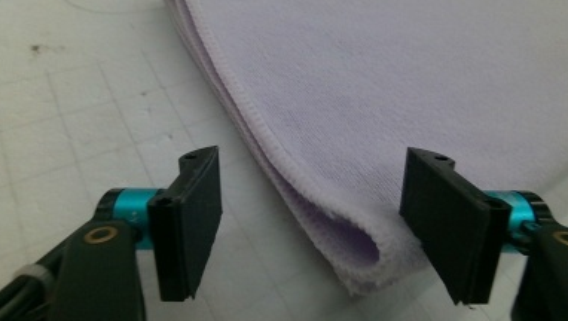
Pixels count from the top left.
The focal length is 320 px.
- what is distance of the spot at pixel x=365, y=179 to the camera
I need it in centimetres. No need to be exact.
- Measured from the camera, the spot at pixel x=365, y=179 is 11 centimetres away.
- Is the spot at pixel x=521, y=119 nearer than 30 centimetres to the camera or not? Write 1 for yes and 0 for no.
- 1
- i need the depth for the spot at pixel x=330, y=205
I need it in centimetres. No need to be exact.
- The spot at pixel x=330, y=205 sits 8 centimetres from the camera.
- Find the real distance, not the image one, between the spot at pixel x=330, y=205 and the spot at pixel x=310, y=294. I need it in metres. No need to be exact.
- Between the spot at pixel x=330, y=205 and the spot at pixel x=310, y=294, the distance is 0.04 metres.
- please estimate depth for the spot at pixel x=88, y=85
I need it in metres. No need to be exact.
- The camera sees the spot at pixel x=88, y=85 at a depth of 0.13 metres.
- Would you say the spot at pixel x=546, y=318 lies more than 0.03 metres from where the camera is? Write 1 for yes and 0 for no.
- 1
